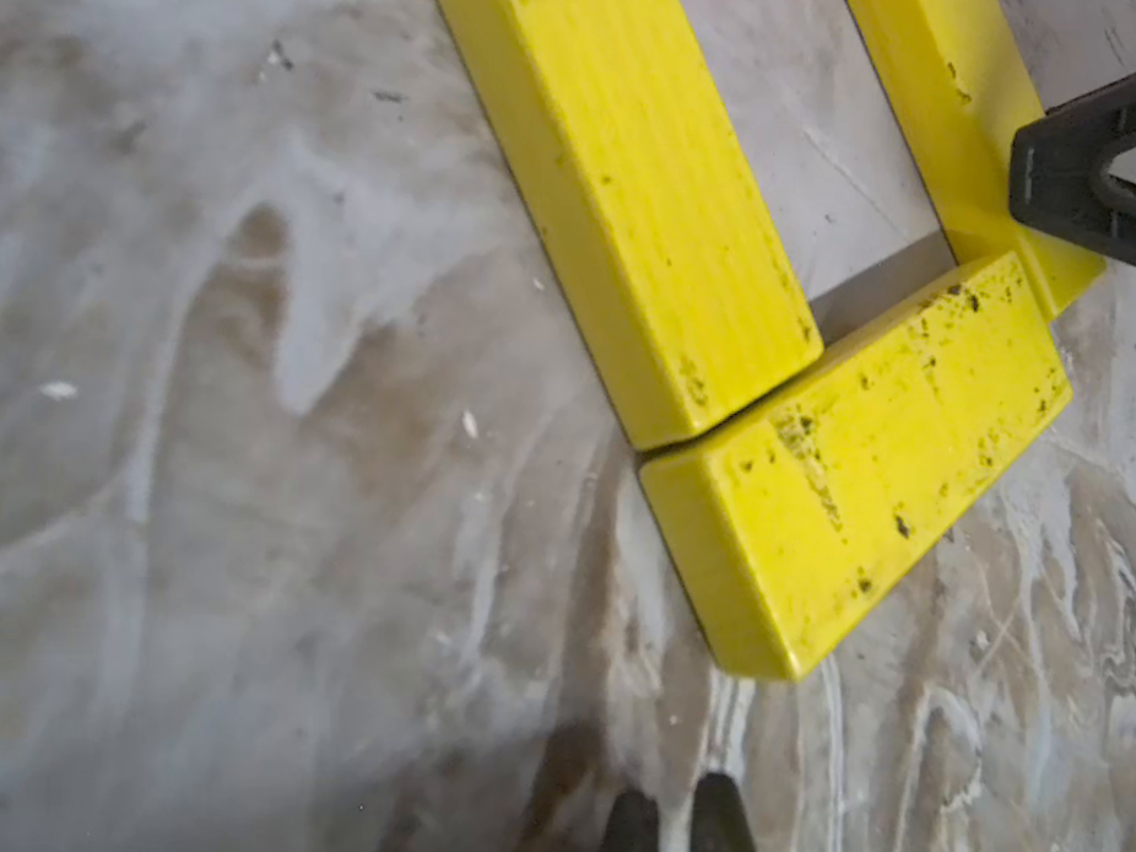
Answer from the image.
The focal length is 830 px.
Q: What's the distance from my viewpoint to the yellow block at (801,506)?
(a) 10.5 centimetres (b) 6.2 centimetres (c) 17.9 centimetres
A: a
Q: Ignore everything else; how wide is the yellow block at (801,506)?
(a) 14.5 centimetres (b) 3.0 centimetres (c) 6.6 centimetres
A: b
